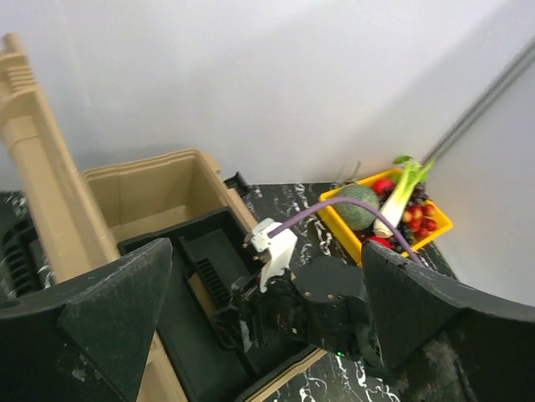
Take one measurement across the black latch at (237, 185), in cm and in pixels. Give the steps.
Actual size ≈ 4.9 cm
Opposite edges: (231, 176), (245, 195)
Apparent size = sqrt((245 - 231)^2 + (195 - 176)^2) = 24 px
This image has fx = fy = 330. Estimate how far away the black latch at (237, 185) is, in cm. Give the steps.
Distance from the camera = focal length * actual size / apparent size = 330 * 4.9 / 24 = 67.4 cm
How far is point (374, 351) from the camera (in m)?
0.32
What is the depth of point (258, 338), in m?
0.41
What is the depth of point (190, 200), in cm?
72.7
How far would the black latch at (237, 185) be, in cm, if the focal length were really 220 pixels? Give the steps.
Distance from the camera = focal length * actual size / apparent size = 220 * 4.9 / 24 = 44.9 cm
